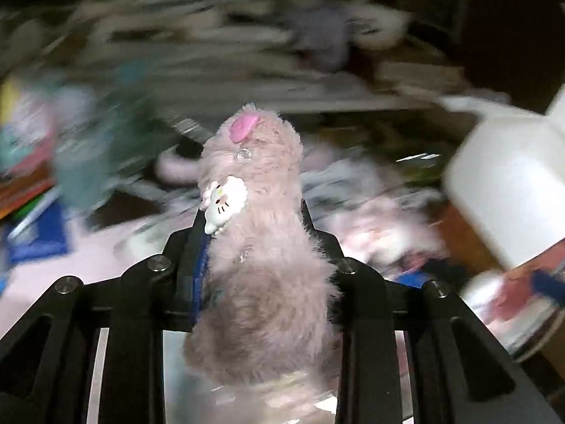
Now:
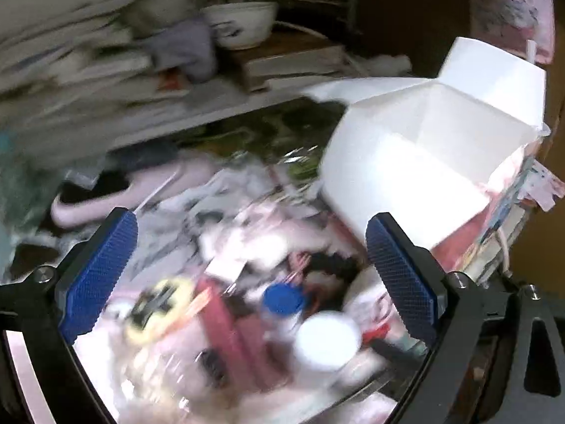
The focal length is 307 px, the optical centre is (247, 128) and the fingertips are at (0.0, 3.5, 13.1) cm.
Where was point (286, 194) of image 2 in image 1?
[400, 196]
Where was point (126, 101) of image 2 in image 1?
[263, 70]
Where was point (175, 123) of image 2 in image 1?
[310, 102]
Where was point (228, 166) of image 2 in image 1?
[346, 159]
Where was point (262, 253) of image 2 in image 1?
[385, 246]
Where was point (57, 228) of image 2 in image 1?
[163, 181]
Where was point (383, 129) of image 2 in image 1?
[517, 144]
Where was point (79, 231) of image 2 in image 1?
[189, 189]
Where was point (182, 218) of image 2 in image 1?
[301, 199]
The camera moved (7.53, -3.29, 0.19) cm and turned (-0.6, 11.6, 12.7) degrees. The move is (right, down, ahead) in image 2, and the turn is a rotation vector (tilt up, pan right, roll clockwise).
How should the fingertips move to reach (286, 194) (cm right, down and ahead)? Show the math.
Same point in image 1: (400, 196)
Lens distortion: too large to triangulate
Depth ≈ 34.9 cm
Right of the camera = (x − centre x) × depth / focal length = (286 − 247) × 34.9 / 307 = 4.4 cm
Down from the camera = (y − centre y) × depth / focal length = (194 − 128) × 34.9 / 307 = 7.5 cm
Offset = (right, down, depth) − fingertips = (4.4, 7.5, 34.9) − (0.0, 3.5, 13.1) = (4.4, 4.0, 21.8) cm
Between the fingers? no
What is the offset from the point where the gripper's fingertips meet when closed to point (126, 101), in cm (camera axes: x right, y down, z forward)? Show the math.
Same point in image 1: (263, 70)
Lens distortion: too large to triangulate
Depth ≈ 34.7 cm
Right of the camera ≈ -14.5 cm
Down from the camera ≈ -3.3 cm
Offset = (right, down, depth) − fingertips = (-14.5, -3.3, 34.7) − (0.0, 3.5, 13.1) = (-14.5, -6.8, 21.6) cm
Between the fingers? no
